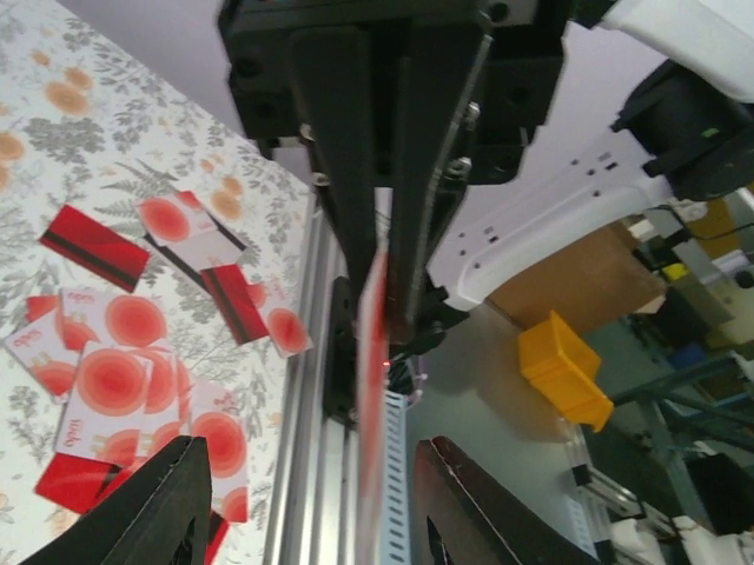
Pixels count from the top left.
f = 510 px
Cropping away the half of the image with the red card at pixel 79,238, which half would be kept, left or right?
right

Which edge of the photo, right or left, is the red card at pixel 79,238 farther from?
right

